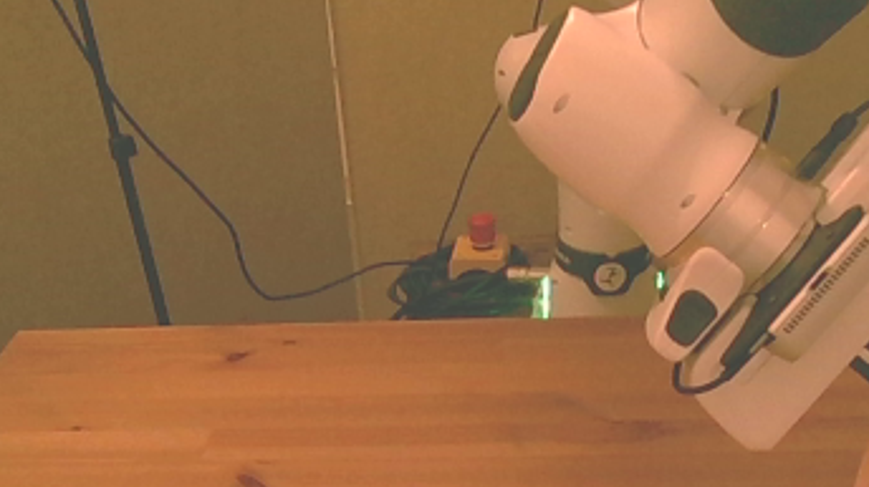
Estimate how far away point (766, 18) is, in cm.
52.2
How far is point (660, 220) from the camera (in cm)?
55.9
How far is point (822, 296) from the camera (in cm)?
57.3
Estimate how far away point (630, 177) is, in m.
0.55
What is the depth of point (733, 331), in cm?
57.3
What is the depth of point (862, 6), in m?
0.53
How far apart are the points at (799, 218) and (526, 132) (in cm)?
15.7
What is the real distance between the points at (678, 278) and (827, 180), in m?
0.10
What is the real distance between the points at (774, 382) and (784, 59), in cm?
18.1
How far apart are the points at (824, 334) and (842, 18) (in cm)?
17.1
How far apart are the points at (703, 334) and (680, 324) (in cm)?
1.4
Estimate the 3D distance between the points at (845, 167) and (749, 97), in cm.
6.9
